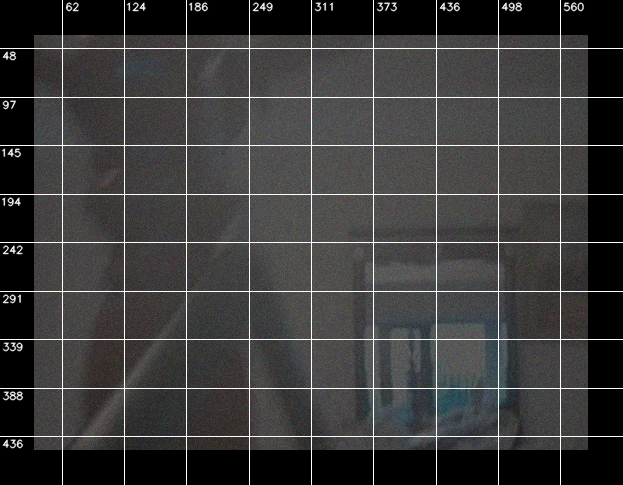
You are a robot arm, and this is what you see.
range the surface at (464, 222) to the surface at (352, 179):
0.54 m.
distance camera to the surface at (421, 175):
3.51 m.
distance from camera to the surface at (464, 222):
3.45 m.
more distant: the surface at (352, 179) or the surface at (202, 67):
The surface at (352, 179).
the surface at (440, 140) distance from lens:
3.53 m.
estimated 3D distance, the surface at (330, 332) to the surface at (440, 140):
0.99 m.
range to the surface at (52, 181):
3.76 m.
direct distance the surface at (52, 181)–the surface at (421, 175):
1.68 m.
